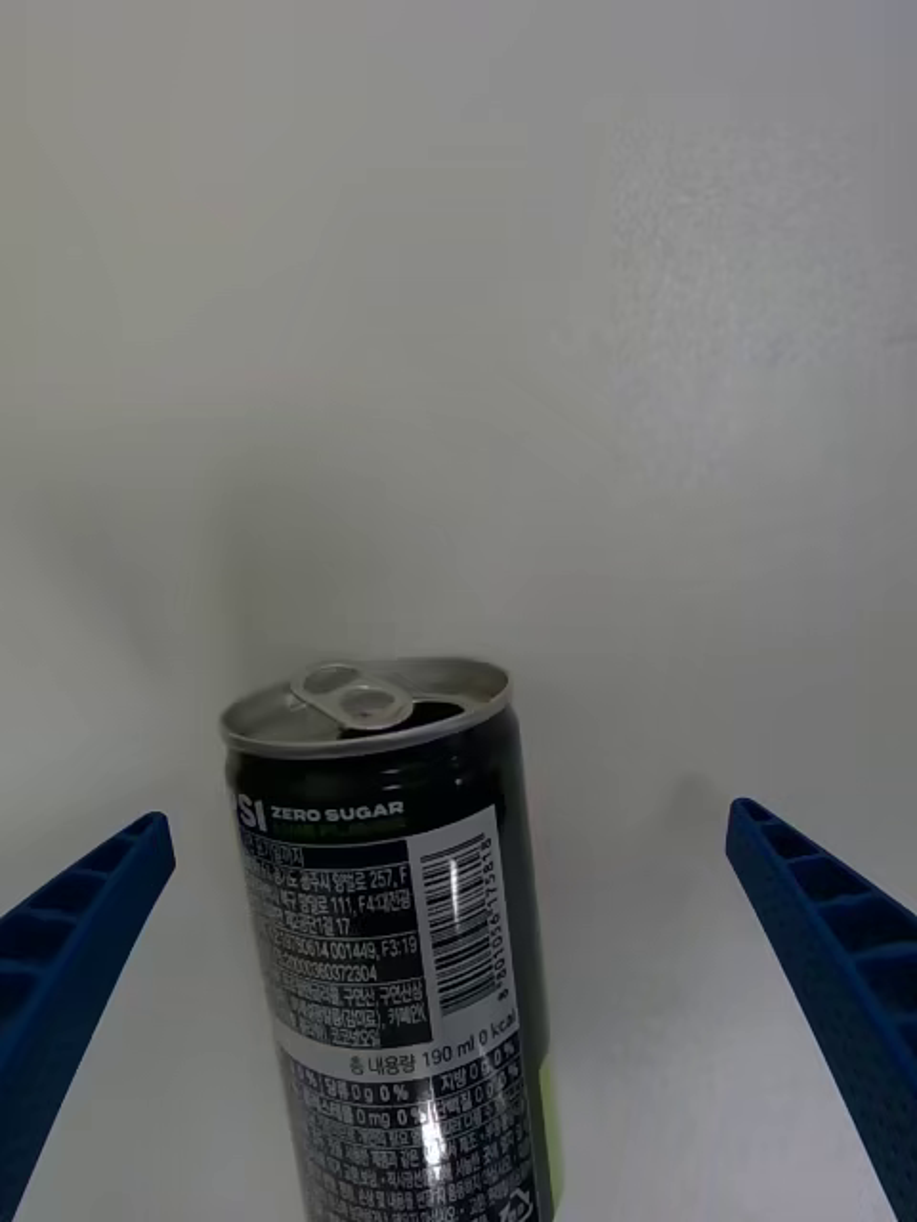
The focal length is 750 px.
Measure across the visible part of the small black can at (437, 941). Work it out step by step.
Actual size: about 4.9 cm
Endpoints: (260, 960), (537, 931)
Size in the image = sqrt((537 - 260)^2 + (960 - 931)^2) = 279 px
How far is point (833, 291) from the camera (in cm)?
13.8
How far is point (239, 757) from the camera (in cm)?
12.1
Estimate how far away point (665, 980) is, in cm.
16.7
